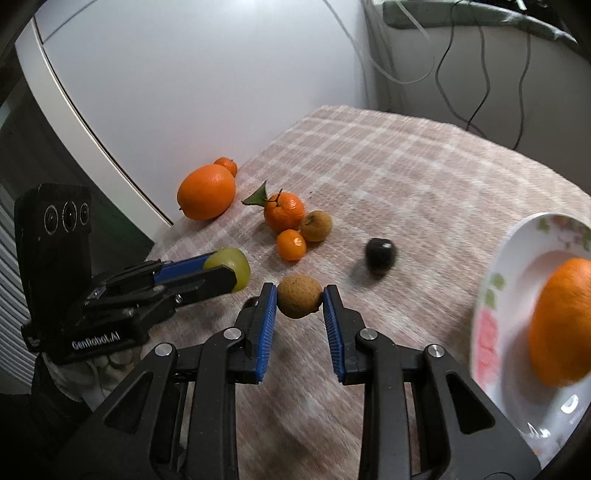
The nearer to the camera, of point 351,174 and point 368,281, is point 368,281.
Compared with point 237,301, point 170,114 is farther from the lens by 7.0 cm.
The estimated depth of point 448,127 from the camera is 22.5 cm.
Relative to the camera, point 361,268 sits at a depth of 16.5 cm.
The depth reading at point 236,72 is 28.2 cm.
